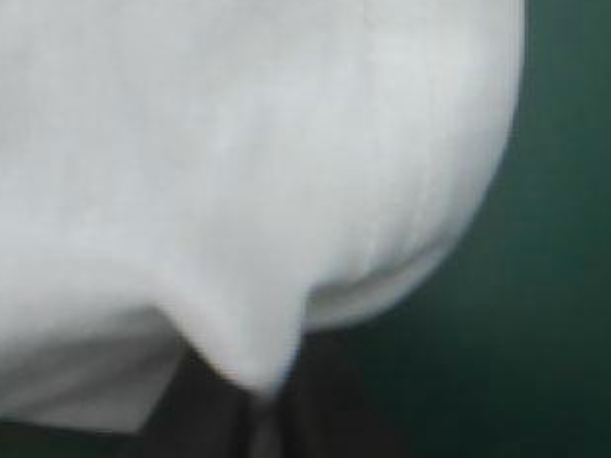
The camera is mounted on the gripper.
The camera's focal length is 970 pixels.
depth from camera for the T-shirt at (32, 12) -> 11.3 cm
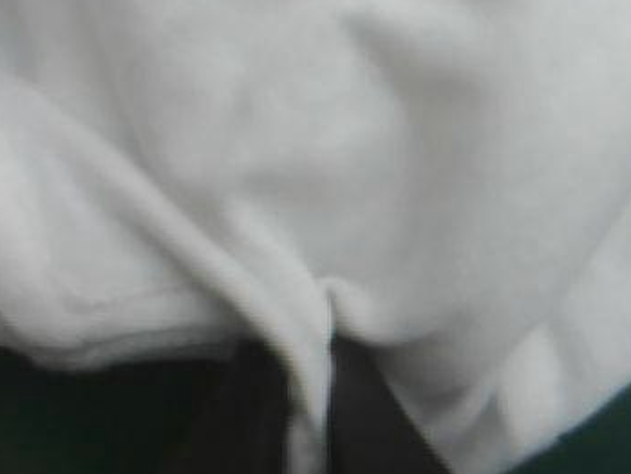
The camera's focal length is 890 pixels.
depth from camera for the spot at (105, 208) -> 11.4 cm
